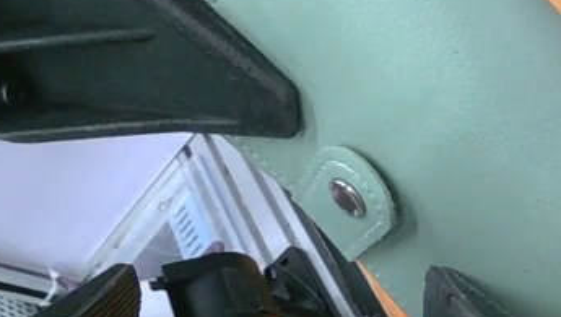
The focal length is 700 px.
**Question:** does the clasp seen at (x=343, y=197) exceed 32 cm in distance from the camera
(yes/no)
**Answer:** no

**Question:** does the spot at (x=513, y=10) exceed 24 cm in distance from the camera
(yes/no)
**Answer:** no

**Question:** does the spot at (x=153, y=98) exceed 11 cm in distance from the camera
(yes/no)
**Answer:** yes

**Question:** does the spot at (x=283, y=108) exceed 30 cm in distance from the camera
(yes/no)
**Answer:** no

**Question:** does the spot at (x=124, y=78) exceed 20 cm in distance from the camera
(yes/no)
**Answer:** no

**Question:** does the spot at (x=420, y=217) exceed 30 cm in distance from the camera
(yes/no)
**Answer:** no

